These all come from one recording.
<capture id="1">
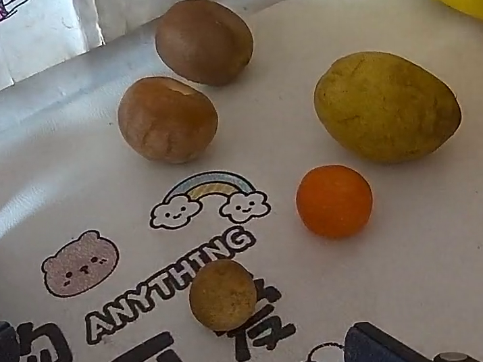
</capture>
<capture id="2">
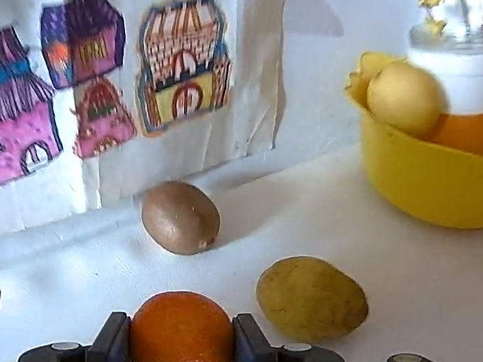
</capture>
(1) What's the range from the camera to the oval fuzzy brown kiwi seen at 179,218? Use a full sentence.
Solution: In camera coordinates, the oval fuzzy brown kiwi seen at 179,218 has a depth of 37.9 centimetres.
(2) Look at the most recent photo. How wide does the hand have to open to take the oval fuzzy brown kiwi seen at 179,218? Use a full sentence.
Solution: A grasp on the oval fuzzy brown kiwi seen at 179,218 requires a jaw opening of about 5.7 centimetres.
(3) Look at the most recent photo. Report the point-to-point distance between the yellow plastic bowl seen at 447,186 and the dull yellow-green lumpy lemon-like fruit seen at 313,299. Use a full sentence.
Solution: A string stretched from the yellow plastic bowl seen at 447,186 to the dull yellow-green lumpy lemon-like fruit seen at 313,299 would measure 15.6 centimetres.
